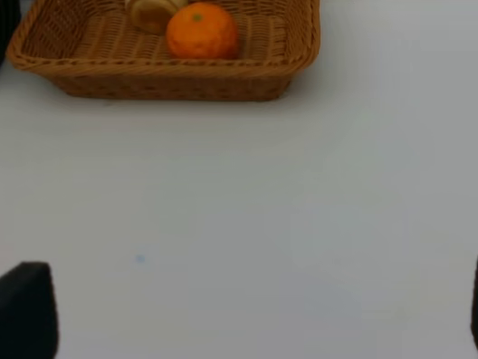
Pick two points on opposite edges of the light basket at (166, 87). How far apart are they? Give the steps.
Actual size ≈ 29.2 cm
Edge pixels: (15, 31), (319, 28)
Apparent size = √((319 − 15)² + (31 − 28)²) = 304 px
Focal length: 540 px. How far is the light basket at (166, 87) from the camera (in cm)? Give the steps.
Distance = focal length × actual size / apparent size = 540 × 29.2 / 304 = 51.9 cm
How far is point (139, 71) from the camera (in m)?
0.49
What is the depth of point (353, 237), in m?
0.43
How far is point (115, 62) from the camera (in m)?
0.50
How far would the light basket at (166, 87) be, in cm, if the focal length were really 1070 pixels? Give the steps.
Distance = focal length × actual size / apparent size = 1070 × 29.2 / 304 = 102.8 cm
